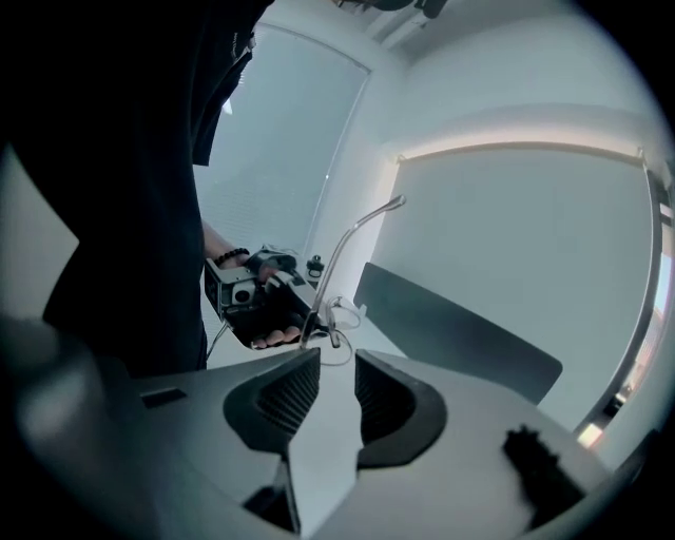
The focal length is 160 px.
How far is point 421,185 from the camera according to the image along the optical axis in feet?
2.593

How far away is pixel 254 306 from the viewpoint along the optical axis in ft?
0.644

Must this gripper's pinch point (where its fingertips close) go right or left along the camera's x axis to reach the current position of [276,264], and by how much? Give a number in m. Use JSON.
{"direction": "left", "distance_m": 0.084}

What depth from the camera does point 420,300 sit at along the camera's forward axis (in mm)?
505

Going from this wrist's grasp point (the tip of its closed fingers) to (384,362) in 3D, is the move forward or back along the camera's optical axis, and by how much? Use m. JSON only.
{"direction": "back", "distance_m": 0.024}

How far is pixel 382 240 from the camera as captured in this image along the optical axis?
1025 mm

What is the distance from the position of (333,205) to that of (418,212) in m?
0.496

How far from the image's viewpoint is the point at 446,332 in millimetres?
399

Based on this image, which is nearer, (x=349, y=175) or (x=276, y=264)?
(x=276, y=264)

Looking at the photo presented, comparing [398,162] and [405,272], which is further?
[398,162]

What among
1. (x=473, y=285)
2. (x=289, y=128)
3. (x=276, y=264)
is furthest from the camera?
(x=289, y=128)

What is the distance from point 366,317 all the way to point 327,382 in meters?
0.435

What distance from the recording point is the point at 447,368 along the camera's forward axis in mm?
364

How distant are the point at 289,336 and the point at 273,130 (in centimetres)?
108.3

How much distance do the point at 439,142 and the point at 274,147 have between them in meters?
0.920

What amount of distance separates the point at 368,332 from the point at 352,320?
0.100 m

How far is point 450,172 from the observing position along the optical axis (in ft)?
2.051

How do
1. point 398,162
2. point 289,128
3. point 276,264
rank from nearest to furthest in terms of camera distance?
point 276,264 < point 289,128 < point 398,162

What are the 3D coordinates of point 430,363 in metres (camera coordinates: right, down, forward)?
(0.293, 0.304, 0.418)

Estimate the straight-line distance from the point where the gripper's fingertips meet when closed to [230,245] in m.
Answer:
0.240

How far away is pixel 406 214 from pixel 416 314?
0.610 m

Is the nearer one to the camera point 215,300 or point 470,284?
point 215,300

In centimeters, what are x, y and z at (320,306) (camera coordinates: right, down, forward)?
(-2.3, 4.9, 19.6)

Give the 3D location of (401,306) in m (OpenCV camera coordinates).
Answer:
(0.239, 0.147, 0.571)

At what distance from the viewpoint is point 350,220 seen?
0.995 m

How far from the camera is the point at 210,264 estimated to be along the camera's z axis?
0.171 meters

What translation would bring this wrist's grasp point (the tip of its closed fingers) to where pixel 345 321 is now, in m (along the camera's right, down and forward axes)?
(0.038, 0.181, 0.566)
